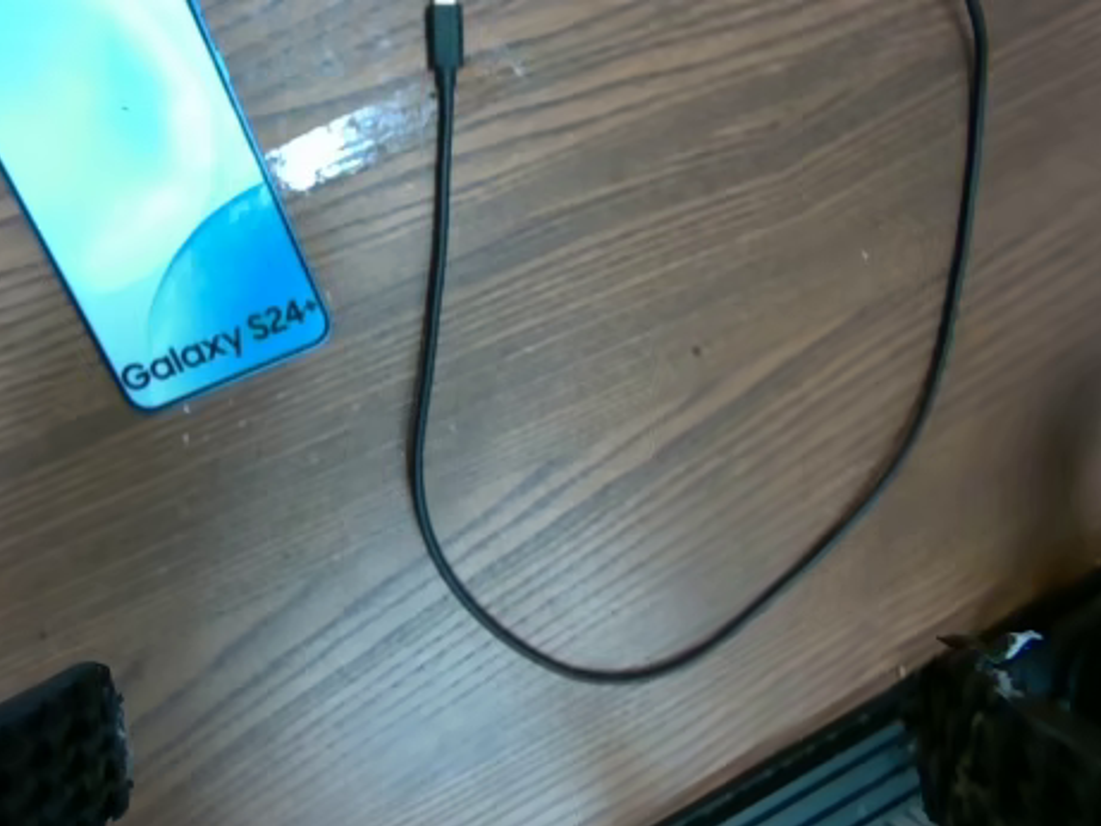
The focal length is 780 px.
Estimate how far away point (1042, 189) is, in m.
0.356
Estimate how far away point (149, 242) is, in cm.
25.4
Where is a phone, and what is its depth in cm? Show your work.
Location: (91, 75)
Edge pixels: (31, 218), (238, 105)
Apparent span = √((238 − 31)² + (218 − 105)²) = 236 px
Actual span ≈ 7.5 cm
Depth = focal length × actual span / apparent span = 780 × 7.5 / 236 = 24.8 cm
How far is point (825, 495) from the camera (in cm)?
36.6
